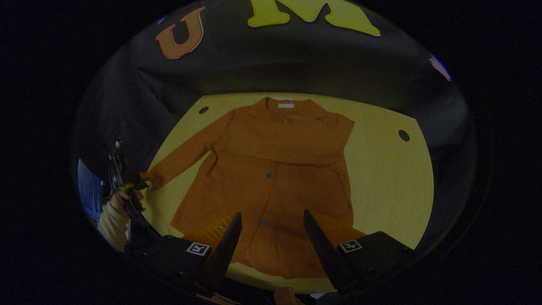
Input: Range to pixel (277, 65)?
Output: 35.7 centimeters
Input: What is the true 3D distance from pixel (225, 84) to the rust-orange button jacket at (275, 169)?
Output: 50.1 centimeters
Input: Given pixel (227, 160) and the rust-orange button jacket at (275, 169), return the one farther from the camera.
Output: pixel (227, 160)
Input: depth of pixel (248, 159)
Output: 36.0 centimeters
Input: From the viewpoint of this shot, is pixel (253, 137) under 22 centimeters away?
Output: no
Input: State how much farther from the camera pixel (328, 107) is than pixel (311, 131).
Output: 6.4 centimeters
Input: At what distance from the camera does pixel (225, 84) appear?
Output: 51.7 centimeters
